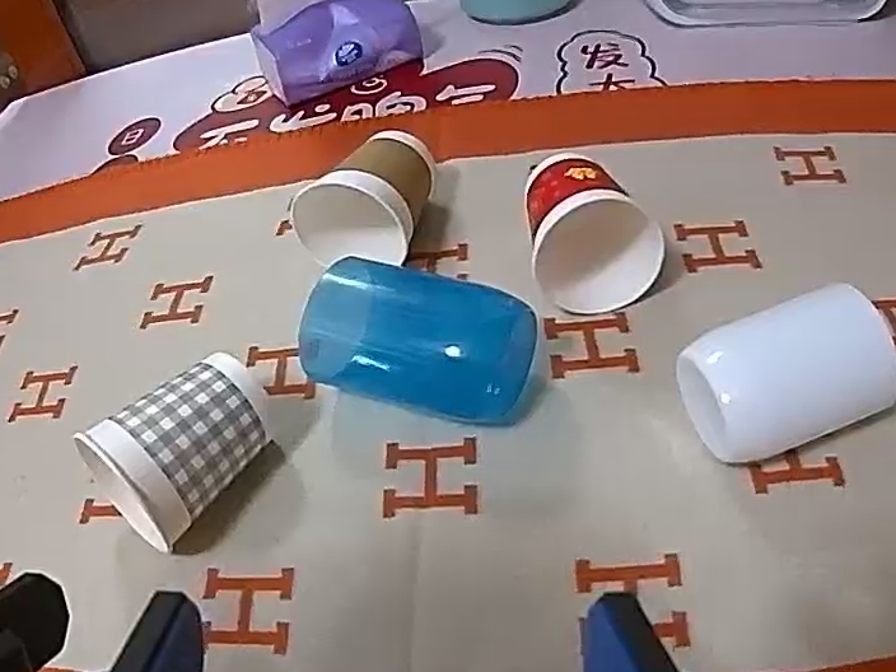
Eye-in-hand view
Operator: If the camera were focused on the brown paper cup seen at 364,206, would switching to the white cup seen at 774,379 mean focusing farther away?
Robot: no
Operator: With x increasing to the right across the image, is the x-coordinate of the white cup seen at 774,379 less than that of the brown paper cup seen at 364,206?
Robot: no
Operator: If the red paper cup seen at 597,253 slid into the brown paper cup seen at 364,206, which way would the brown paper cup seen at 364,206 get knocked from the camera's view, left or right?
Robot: left
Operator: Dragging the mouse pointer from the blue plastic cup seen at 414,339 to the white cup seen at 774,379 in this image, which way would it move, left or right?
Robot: right
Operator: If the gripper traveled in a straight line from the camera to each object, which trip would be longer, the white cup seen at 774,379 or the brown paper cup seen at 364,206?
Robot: the brown paper cup
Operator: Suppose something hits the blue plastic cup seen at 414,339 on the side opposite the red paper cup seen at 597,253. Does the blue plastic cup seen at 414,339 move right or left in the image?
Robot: right
